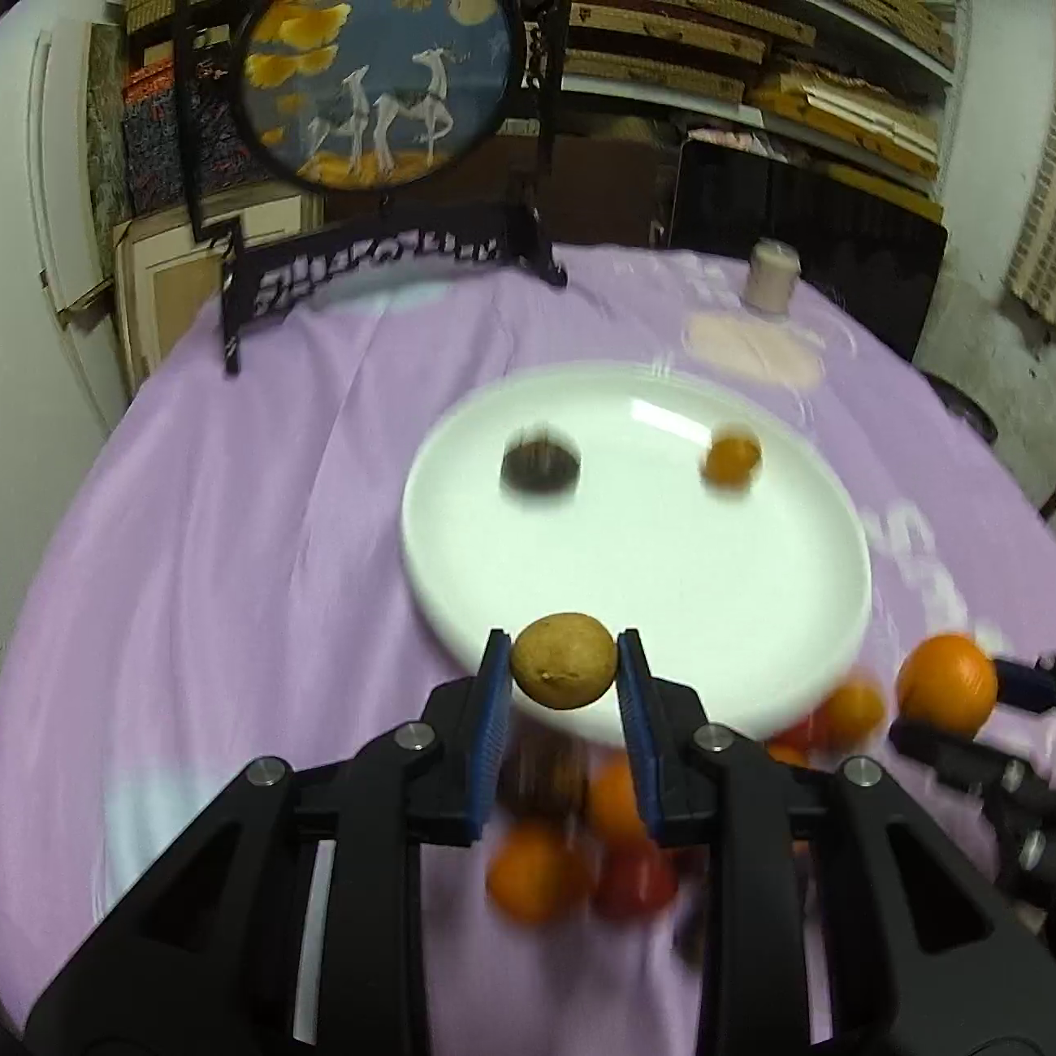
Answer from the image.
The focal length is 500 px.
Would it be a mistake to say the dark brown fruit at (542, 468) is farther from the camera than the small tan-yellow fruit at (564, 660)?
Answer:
No
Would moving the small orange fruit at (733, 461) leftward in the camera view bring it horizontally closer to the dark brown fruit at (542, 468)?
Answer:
Yes
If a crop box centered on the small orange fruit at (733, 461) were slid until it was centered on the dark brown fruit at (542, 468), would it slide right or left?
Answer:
Left
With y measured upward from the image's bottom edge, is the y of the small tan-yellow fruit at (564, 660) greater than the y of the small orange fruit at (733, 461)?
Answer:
No
